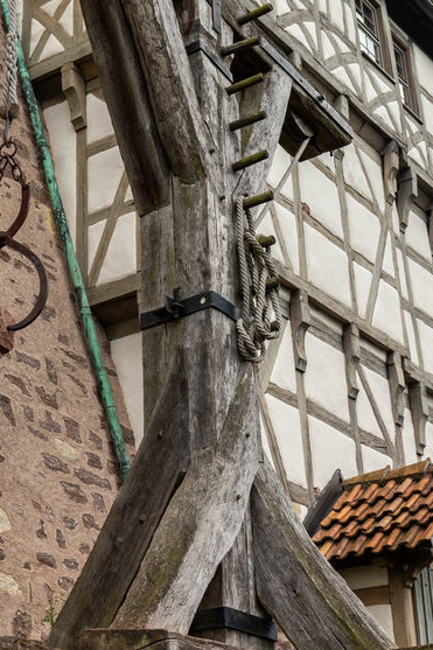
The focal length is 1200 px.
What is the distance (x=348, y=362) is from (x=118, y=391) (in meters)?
2.43

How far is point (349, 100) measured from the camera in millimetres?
11443

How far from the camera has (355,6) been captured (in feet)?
41.0

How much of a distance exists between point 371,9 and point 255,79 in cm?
812

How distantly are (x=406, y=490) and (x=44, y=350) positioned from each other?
2645 millimetres

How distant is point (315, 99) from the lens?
20.0 feet

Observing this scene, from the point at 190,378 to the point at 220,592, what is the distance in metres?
0.78

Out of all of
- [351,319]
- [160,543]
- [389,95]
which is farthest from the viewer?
[389,95]

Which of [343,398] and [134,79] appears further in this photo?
[343,398]

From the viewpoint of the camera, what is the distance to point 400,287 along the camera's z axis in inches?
466

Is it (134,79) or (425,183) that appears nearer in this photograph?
(134,79)

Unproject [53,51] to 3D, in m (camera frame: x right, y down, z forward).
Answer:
(-1.35, -2.27, 9.77)

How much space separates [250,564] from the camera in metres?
4.55

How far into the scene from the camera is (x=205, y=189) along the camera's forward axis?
490 centimetres

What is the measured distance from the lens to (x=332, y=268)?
34.6 feet

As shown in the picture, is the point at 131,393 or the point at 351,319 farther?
the point at 351,319

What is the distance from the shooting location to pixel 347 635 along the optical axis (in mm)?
4321

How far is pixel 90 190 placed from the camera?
9.28 meters

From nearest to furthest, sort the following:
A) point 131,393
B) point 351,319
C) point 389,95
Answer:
point 131,393 → point 351,319 → point 389,95

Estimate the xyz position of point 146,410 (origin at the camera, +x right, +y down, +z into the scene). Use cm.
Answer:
(-27, 33, 465)

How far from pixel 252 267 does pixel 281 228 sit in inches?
194

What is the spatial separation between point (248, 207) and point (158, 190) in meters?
0.40

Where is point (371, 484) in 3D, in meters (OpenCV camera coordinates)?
(1.10, 1.14, 8.82)
